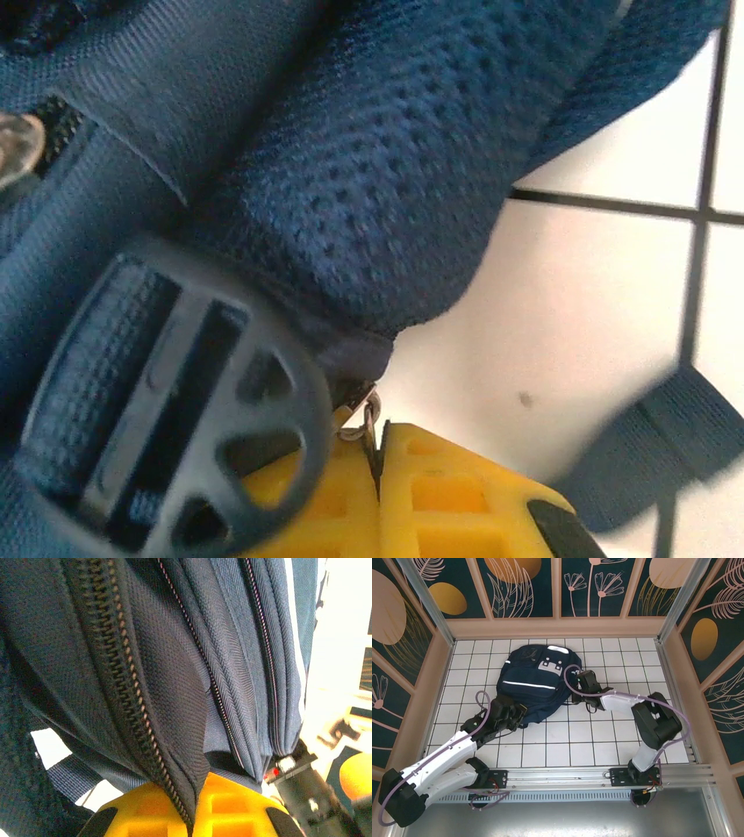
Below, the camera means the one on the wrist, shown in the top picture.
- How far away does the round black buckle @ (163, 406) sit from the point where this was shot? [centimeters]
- about 5.0 centimeters
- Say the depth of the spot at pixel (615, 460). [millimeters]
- about 116 millimeters
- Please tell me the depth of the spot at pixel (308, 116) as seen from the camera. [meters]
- about 0.073 meters
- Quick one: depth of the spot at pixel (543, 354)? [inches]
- about 5.0 inches
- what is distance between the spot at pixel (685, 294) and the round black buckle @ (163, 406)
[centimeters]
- about 12.8 centimeters
